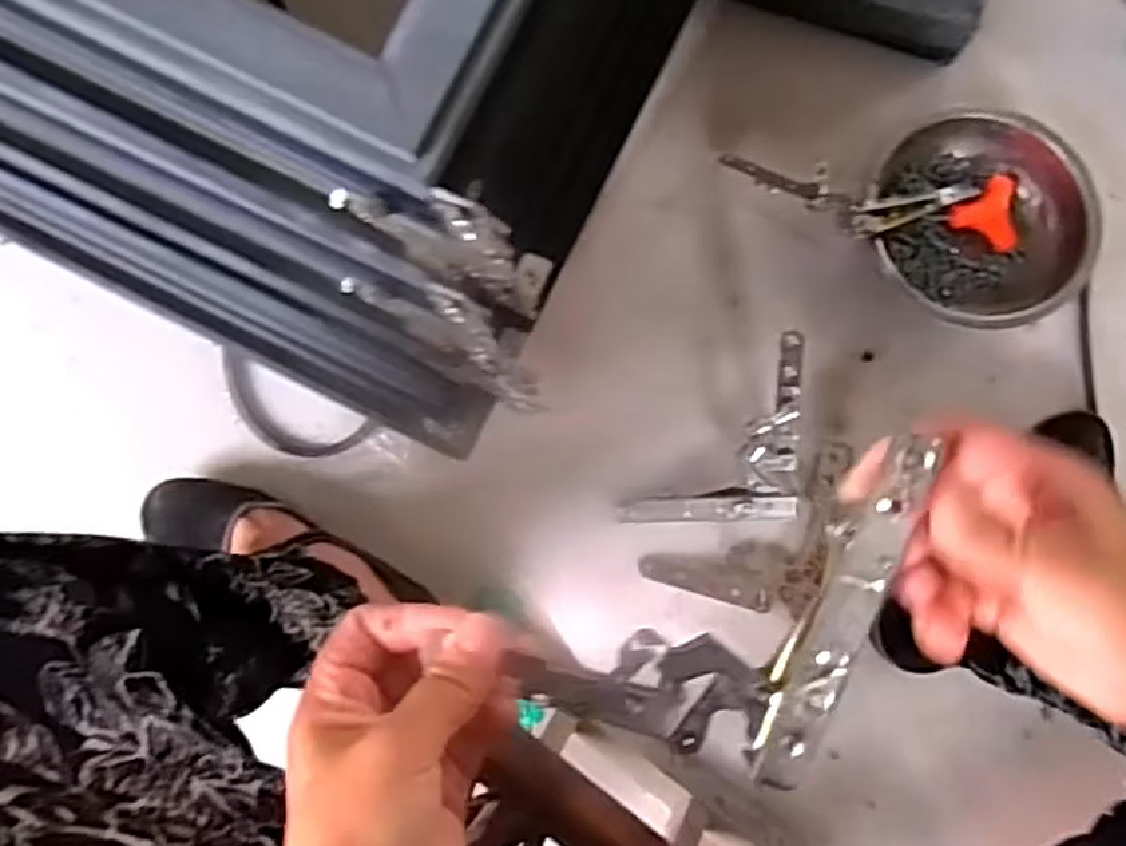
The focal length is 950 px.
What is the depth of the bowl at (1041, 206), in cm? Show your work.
Edges: (866, 196), (1098, 196)
Actual size ≈ 18.9 cm
Apparent size = 1098 − 866 = 232 px
Depth = focal length × actual size ÷ apparent size = 950 × 18.9 ÷ 232 = 77.4 cm
